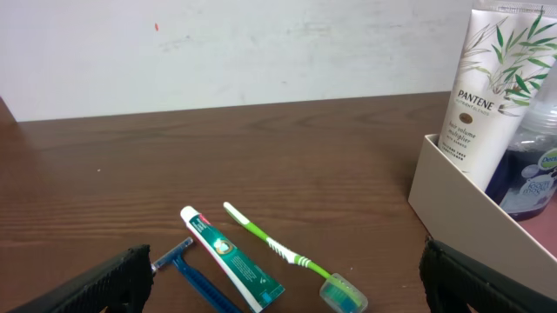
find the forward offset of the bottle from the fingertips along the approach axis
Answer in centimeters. 15.8
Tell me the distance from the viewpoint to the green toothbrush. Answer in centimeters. 23.5
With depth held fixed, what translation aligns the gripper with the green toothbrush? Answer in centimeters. 5.4 to the right, then 13.6 down
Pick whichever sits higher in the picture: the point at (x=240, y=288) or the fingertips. The fingertips
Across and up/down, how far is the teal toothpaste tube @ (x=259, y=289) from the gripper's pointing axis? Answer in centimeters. 1.7 to the left, then 14.3 down
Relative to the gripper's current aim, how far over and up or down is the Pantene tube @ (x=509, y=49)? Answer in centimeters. 16.2 to the right, then 5.4 up
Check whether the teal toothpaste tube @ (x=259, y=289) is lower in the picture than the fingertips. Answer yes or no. Yes
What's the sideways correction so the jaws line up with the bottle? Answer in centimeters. 23.3 to the right
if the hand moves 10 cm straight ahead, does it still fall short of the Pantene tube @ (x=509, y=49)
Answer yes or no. Yes
